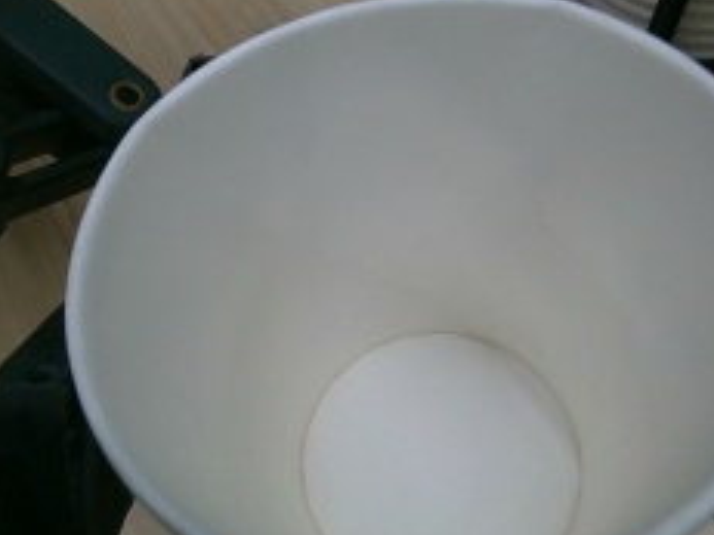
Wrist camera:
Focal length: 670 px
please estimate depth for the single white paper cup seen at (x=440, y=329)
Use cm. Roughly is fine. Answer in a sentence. The single white paper cup seen at (x=440, y=329) sits about 12 cm away.
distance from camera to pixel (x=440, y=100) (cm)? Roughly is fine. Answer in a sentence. I'd say 8 cm.
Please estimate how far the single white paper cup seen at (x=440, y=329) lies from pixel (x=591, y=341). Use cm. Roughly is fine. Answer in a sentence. I'd say 3 cm.
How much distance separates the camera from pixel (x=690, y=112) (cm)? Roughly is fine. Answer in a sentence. It's roughly 6 cm from the lens.
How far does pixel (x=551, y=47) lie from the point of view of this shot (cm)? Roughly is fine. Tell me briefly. 7 cm from the camera.
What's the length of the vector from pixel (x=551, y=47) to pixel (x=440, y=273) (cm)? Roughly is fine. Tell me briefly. Somewhere around 4 cm.
